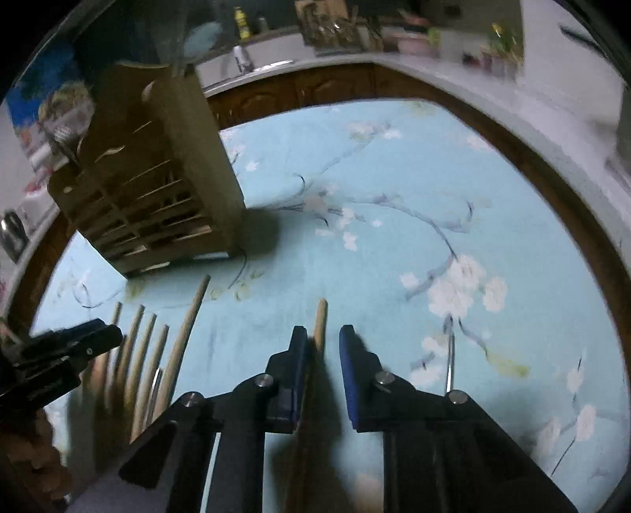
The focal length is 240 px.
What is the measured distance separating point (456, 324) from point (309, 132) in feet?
0.982

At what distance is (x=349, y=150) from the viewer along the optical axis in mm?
247

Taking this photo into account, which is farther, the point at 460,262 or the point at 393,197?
the point at 393,197

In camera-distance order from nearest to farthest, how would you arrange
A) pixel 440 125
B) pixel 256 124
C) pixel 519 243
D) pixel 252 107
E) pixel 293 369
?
pixel 293 369 < pixel 519 243 < pixel 440 125 < pixel 256 124 < pixel 252 107

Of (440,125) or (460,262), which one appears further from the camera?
(440,125)

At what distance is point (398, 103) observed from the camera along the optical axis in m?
0.342

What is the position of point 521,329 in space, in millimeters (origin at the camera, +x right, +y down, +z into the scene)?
(121, 35, 105)

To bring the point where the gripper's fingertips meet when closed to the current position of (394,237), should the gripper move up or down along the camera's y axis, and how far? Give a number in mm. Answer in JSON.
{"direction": "up", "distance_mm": 60}

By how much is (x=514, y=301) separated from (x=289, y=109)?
1.157 meters

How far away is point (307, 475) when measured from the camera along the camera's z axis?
0.087 m

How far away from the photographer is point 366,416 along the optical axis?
0.196 ft

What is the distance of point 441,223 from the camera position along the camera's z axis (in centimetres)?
16.3

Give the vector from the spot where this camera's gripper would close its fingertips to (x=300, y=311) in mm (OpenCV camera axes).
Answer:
(-12, -12, 13)

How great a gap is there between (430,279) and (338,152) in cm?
18.1

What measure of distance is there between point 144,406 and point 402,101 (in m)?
0.542

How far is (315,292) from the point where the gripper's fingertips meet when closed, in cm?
3.1

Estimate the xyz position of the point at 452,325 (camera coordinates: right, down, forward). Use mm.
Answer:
(75, 31, 119)

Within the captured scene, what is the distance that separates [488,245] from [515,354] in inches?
3.17

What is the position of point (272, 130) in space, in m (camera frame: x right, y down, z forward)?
(-0.073, -0.220, 0.329)

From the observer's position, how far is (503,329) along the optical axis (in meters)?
0.109

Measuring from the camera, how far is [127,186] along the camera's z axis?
11.7 cm

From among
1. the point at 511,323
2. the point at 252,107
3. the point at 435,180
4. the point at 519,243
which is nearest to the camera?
the point at 511,323

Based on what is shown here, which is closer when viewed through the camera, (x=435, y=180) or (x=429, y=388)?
(x=429, y=388)

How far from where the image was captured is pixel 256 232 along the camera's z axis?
0.630ft

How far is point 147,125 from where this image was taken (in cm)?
9.0

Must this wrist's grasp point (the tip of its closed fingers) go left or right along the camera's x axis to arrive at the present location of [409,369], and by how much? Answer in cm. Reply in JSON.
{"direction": "right", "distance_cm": 4.5}

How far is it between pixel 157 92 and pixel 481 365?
22.9 centimetres
